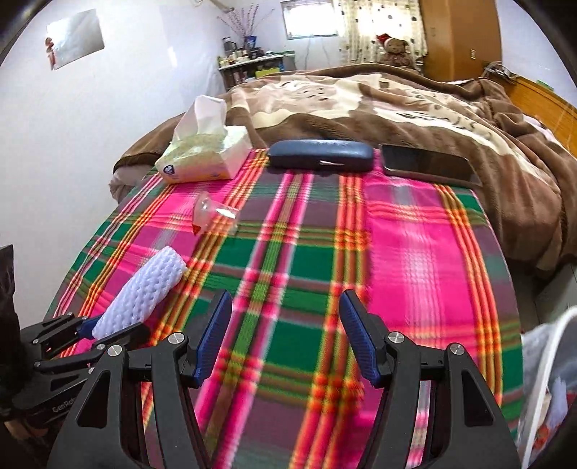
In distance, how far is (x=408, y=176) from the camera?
242mm

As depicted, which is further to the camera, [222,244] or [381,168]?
[381,168]

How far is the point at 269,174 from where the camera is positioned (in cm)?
29.1

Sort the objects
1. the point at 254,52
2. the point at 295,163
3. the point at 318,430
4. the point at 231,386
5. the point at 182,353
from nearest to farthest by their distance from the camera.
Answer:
the point at 182,353, the point at 318,430, the point at 231,386, the point at 295,163, the point at 254,52

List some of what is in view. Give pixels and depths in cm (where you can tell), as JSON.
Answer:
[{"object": "tissue pack", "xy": [205, 158], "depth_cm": 27.9}, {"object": "crumpled clear wrapper", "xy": [211, 213]}, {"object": "white bin", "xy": [541, 389]}]

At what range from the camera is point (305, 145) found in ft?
0.930

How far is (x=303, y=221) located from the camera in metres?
0.222

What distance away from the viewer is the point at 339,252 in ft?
0.619

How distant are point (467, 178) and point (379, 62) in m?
2.270

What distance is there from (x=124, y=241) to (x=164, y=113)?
1558 mm

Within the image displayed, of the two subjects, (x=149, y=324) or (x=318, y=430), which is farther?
(x=149, y=324)

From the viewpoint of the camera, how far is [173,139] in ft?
0.998

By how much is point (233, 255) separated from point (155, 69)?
1764 mm

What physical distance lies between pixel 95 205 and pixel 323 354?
140.7 centimetres

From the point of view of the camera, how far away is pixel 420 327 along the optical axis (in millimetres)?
130

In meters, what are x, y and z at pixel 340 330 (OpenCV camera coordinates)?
(0.040, 0.063, 0.144)

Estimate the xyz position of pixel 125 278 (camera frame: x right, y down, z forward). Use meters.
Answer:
(-0.181, 0.044, 0.208)

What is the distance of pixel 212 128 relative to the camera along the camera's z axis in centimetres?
28.4
